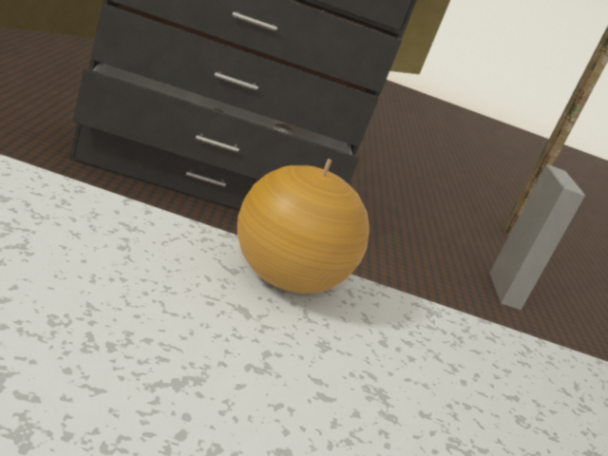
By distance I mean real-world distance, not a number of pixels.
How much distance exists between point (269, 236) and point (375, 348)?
0.091m

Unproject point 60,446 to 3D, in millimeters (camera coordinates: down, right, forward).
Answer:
(84, -93, 269)

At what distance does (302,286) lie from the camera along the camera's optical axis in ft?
1.335

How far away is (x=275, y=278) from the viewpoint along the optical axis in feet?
1.332

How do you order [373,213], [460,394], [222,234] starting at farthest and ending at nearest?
[373,213] > [222,234] > [460,394]

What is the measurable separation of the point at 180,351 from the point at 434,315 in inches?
7.62

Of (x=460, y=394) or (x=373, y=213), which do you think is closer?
(x=460, y=394)

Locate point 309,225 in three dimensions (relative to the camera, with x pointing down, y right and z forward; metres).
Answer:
(-0.001, 0.003, 0.389)

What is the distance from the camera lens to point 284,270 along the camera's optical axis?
0.398m

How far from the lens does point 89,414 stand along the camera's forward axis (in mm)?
288

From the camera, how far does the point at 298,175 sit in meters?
0.406

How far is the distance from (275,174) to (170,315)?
105mm

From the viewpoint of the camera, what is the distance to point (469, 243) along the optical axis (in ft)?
8.190

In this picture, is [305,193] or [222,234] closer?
[305,193]

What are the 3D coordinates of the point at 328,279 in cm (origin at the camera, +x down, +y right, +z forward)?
(3.0, 1.4, 40.6)

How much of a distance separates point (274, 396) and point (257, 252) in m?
0.093

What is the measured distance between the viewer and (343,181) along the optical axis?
0.421m

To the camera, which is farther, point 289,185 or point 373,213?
point 373,213

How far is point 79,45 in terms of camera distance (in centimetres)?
301.7

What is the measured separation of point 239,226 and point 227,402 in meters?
0.122

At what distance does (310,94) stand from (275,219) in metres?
1.498

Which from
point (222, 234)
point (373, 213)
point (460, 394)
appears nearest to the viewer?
point (460, 394)

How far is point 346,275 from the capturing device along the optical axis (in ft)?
1.366
